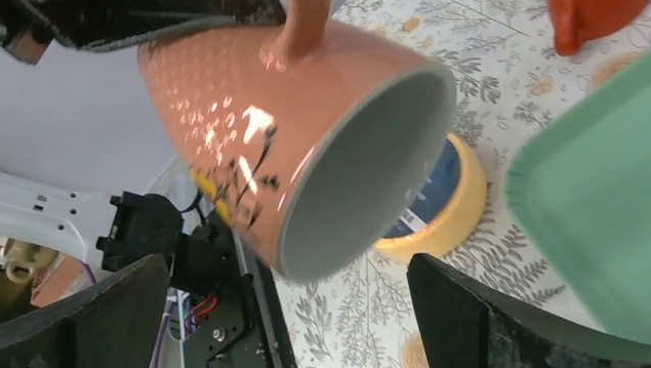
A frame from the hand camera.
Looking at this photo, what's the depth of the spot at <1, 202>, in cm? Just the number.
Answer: 37.7
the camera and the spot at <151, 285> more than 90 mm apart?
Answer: Yep
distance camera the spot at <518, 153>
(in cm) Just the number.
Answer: 32.6
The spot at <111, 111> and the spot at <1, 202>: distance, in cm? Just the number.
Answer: 34.6
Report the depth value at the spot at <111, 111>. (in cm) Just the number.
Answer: 69.2
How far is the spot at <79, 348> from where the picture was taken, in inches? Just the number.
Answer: 3.2
